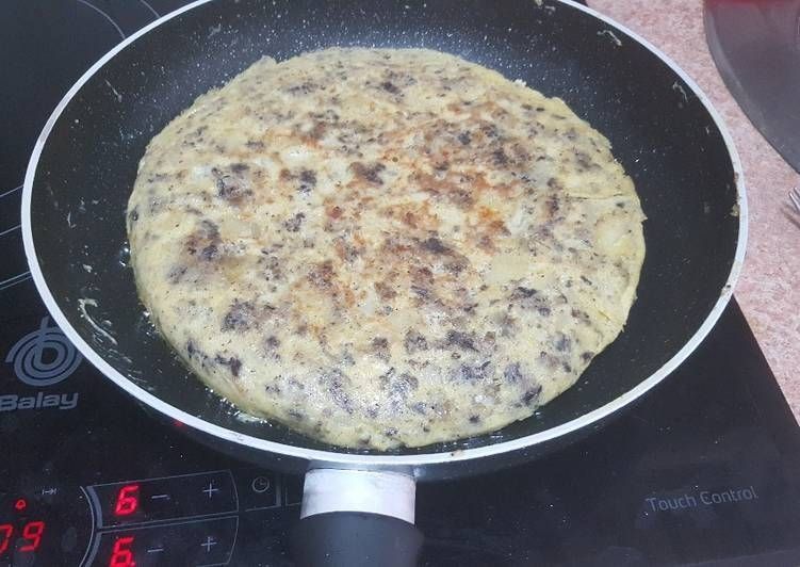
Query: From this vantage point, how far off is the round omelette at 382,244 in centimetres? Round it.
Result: 43 centimeters.
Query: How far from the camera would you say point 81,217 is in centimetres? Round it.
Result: 45 centimeters.
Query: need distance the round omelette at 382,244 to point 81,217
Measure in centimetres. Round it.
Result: 13 centimeters.
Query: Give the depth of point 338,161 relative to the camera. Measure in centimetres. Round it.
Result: 46 centimeters.
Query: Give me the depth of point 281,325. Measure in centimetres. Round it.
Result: 41 centimeters.
